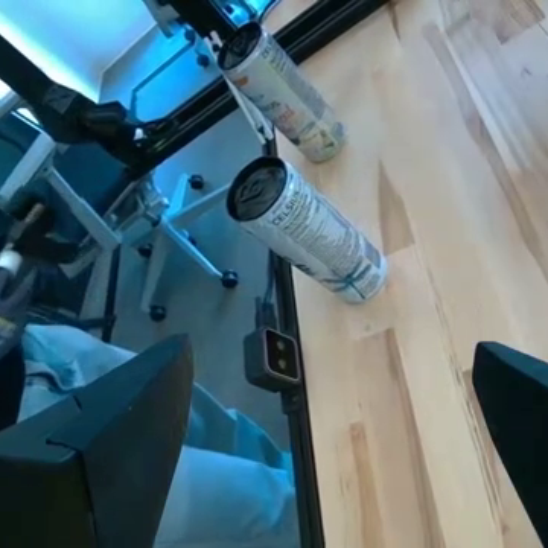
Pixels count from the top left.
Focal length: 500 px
- Measure the sideways offset of the white can near [280, 210] from the jaws. I need it in cm. Round it. Just the number. Positive means right.
= -2
- How far does the arm still need to advance before the fingertips are even with the white can near [280, 210], in cm? Round it. Just the number.
= 24
